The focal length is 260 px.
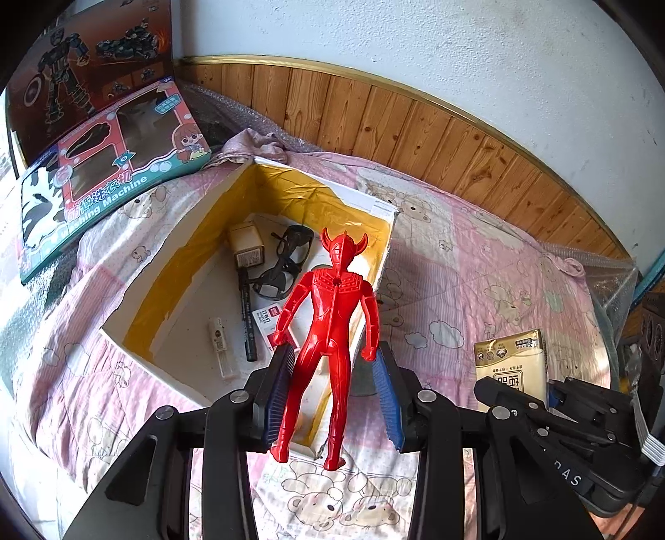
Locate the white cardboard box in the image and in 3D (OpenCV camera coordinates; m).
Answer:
(174, 258), at (-0.187, -0.028, 0.259)

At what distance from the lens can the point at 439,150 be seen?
50.6cm

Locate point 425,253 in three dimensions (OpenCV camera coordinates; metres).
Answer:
(0.180, -0.055, 0.468)

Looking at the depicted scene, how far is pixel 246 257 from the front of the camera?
1.141ft

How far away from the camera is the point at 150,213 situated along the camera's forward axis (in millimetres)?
347

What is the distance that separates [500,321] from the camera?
0.416 meters

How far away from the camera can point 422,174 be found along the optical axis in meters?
0.572

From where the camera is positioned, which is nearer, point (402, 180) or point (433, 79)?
point (433, 79)

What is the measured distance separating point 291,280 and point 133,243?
11.04 inches

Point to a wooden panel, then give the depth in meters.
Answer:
(415, 125), 0.473 meters

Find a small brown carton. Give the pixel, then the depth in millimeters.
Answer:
(247, 247), 334 millimeters

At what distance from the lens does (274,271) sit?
0.342 meters

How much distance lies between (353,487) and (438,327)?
272 mm

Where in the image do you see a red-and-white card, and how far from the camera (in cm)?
(263, 322), 31.7 cm

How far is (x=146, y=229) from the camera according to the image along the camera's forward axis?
0.344 metres

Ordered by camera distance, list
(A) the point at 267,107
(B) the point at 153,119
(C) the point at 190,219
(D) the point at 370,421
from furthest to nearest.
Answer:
1. (A) the point at 267,107
2. (B) the point at 153,119
3. (D) the point at 370,421
4. (C) the point at 190,219

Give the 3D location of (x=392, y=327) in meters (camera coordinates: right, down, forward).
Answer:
(0.089, 0.068, 0.368)

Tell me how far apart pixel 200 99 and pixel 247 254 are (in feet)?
1.587

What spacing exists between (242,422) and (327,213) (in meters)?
0.349

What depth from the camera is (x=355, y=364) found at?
0.327m

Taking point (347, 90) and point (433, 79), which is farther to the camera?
point (347, 90)
